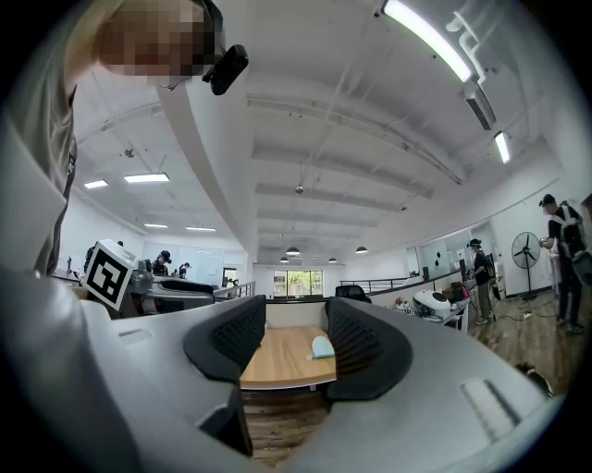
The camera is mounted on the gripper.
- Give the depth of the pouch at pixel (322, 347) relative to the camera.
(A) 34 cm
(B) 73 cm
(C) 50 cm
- (B)
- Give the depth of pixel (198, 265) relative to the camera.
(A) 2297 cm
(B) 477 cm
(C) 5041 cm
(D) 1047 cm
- (B)
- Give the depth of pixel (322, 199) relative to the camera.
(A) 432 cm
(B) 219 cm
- (A)
